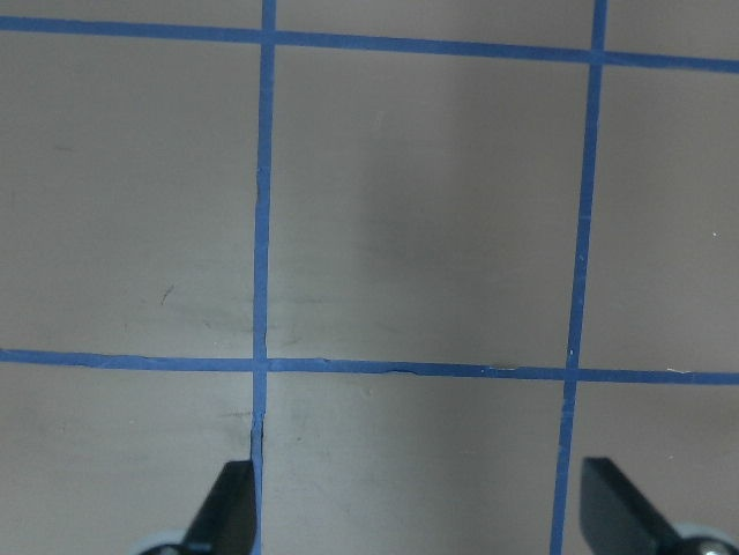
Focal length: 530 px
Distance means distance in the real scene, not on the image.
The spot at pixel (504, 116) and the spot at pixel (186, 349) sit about 29 cm from each other.
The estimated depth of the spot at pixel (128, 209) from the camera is 39 cm.
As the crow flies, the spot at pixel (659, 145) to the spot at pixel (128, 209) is 40 cm.
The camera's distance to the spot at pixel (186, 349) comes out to 40 cm.
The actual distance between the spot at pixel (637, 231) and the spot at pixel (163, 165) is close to 36 cm.
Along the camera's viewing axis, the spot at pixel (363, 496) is 42 cm out.
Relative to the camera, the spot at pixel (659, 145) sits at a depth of 40 cm.
